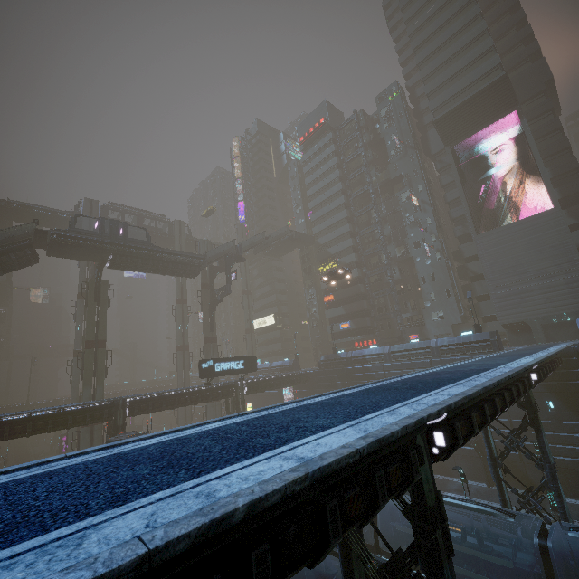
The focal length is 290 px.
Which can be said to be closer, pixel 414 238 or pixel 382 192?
pixel 414 238

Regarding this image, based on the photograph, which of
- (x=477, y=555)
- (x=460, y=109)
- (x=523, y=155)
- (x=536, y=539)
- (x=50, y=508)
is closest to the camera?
(x=50, y=508)

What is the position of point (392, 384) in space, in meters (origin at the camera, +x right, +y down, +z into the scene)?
(3.72, 3.45, 10.48)

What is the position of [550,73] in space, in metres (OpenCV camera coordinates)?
(34.15, -28.23, 37.88)

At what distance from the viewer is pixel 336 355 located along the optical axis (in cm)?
4331

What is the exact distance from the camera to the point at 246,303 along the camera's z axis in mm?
66562

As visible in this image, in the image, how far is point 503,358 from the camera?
16953 mm

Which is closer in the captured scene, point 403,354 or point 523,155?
point 403,354

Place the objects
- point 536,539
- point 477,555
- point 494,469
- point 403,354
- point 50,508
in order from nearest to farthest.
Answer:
point 50,508, point 536,539, point 477,555, point 494,469, point 403,354

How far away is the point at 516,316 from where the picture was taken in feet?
118

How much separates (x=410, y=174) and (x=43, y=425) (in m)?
57.5

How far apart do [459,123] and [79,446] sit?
2539 inches

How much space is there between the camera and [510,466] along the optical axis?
1054 inches

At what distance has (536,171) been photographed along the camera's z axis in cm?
5075

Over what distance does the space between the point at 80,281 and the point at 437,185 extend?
219 ft

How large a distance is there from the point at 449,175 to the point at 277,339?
4949 cm

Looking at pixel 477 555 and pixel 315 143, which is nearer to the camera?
pixel 477 555

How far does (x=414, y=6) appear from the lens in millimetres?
46531

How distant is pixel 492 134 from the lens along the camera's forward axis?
53812 mm

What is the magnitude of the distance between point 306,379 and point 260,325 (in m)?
32.4

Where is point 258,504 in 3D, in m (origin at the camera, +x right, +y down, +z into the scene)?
(-0.28, 1.93, 2.60)

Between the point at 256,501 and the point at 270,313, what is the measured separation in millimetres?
70924

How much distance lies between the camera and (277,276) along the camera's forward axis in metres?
74.1
